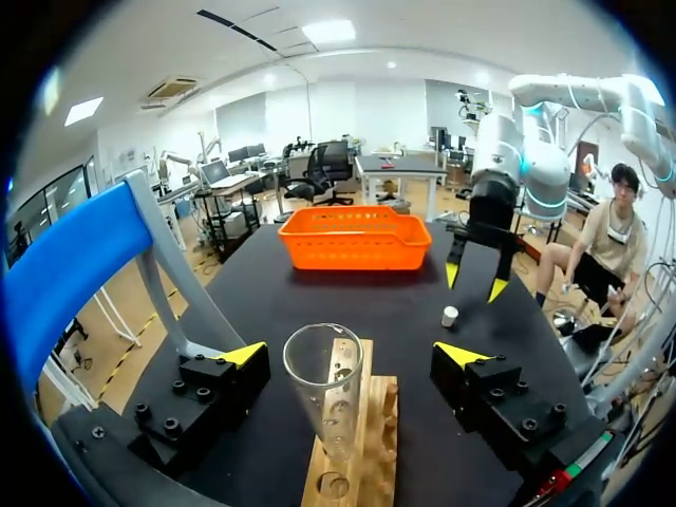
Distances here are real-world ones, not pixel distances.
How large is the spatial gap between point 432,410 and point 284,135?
5679 mm

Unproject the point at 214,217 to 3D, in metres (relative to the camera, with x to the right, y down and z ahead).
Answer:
(-1.514, -0.532, 2.178)

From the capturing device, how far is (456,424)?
0.182 m

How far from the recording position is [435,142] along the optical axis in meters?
4.108

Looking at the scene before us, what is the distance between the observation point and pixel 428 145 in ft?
14.317

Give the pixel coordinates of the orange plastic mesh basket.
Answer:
[353, 251]

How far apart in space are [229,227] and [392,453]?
258.7 cm

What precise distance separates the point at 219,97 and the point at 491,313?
230.71 inches

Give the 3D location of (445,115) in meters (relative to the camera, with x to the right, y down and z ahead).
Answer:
(2.190, -3.372, 3.928)

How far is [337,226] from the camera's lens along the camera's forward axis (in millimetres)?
537

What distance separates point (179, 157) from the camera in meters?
1.771

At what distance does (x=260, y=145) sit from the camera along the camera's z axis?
4.644 metres

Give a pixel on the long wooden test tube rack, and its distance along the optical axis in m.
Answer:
(380, 433), 0.176 m

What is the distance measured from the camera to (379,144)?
4453mm

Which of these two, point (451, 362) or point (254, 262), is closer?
point (451, 362)

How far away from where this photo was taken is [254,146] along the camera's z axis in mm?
4653

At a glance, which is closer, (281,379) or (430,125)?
(281,379)

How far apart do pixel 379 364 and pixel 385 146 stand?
5080mm

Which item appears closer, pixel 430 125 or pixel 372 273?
pixel 372 273

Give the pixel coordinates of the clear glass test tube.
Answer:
(322,390)
